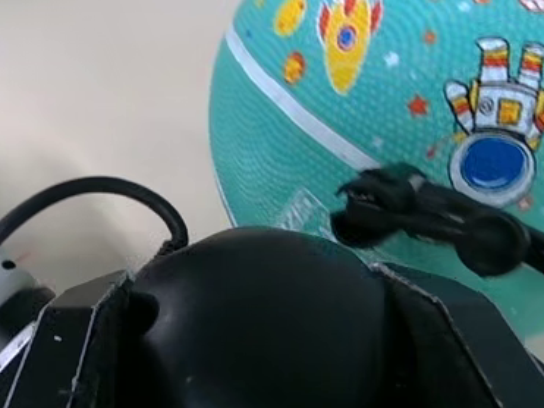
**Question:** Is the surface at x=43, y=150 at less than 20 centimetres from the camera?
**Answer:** No

